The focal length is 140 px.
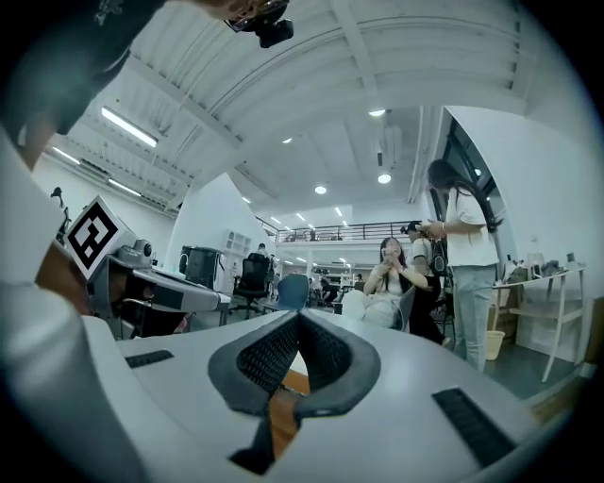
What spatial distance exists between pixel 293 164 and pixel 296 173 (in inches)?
19.43

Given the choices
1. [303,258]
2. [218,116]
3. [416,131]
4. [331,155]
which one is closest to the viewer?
[218,116]

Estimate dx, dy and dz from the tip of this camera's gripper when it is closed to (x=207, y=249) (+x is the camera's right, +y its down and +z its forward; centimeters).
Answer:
(-167.9, 16.8, 220.9)

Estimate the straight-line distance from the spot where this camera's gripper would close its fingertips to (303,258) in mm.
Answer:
7449

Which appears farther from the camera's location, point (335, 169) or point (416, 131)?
point (335, 169)

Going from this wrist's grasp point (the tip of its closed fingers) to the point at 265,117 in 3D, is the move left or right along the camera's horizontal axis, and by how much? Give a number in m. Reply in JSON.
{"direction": "left", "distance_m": 0.432}

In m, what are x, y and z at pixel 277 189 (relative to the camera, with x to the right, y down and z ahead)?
(-1.179, -2.496, 7.154)

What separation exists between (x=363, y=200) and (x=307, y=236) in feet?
11.216

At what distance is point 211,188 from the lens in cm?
341.7

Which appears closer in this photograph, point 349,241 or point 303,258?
point 349,241

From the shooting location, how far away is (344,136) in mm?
3957

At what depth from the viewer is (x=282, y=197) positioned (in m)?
7.742

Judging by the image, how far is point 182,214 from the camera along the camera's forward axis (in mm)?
2605

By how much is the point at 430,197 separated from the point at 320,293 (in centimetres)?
544.4

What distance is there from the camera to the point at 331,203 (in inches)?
285.81

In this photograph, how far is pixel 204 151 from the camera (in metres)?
2.057

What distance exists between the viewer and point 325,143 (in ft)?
14.371

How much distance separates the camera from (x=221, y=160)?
6.811 ft

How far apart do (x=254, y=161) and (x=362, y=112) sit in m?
5.689

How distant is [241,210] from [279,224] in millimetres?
4198

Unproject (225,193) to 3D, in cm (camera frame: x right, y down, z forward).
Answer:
(-225.2, -129.6, 389.0)

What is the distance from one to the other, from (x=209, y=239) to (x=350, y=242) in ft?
17.515

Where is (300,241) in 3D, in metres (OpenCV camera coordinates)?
(-0.010, 0.240, 7.372)

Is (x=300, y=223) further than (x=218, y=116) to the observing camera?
Yes

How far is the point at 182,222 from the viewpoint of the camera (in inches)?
102.49

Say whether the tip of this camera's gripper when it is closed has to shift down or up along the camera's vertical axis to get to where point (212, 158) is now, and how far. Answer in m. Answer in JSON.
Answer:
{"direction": "up", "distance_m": 1.514}

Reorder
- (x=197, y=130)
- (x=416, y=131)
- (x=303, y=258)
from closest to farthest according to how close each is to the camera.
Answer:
(x=197, y=130) < (x=416, y=131) < (x=303, y=258)
